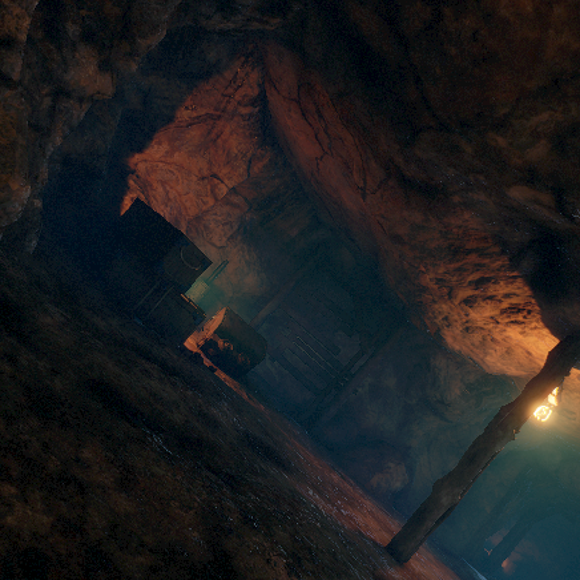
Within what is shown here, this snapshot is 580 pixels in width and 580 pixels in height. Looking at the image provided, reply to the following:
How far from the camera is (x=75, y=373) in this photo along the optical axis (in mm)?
3490

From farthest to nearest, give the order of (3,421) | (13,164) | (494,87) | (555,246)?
(555,246) → (494,87) → (13,164) → (3,421)

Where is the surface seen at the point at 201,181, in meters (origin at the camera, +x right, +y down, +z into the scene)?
(-2.45, -2.91, 11.89)

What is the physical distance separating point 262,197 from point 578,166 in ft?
30.6

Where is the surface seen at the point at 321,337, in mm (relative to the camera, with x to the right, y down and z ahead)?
(943, 1514, 13199)

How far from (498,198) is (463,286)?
8.61 feet

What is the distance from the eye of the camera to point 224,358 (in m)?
10.2

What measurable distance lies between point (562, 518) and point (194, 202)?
23.4 meters

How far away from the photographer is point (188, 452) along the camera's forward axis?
12.9ft

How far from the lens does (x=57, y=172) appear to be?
7947 millimetres

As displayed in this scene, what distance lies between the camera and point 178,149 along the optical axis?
36.4 feet

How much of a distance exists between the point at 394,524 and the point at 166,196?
33.1ft

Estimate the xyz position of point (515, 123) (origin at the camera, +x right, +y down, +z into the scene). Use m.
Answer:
(2.21, -1.62, 4.49)

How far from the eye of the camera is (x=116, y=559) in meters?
1.95

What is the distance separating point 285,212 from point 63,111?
801 centimetres

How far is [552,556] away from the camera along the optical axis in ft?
67.8

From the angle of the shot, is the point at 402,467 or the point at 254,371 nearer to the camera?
the point at 402,467

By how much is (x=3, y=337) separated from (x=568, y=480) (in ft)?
58.0

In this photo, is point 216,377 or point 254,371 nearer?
point 216,377

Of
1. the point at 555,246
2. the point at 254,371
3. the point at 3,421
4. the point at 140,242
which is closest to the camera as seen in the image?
the point at 3,421

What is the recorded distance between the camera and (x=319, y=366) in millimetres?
13000

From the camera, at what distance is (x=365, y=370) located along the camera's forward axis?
41.2 feet

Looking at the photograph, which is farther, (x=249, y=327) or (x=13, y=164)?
(x=249, y=327)
